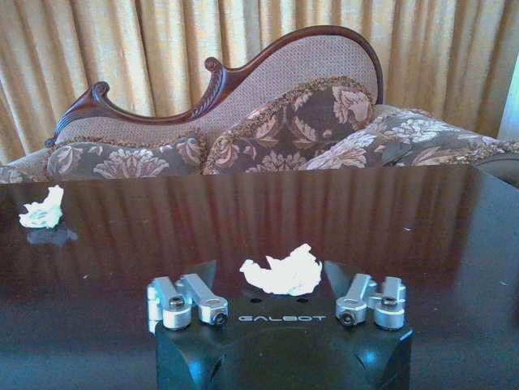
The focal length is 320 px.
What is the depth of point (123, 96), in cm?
207.7
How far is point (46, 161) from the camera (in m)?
1.398
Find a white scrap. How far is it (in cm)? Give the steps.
Location: (44, 214)
Endpoints: (25, 205), (60, 207)
Size in pixels = sqrt((60 - 25)^2 + (207 - 205)^2) = 35 px
Real size: about 3.9 cm
Depth = focal length * real size / size in pixels = 320 * 3.9 / 35 = 35.7 cm
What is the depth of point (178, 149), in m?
1.415
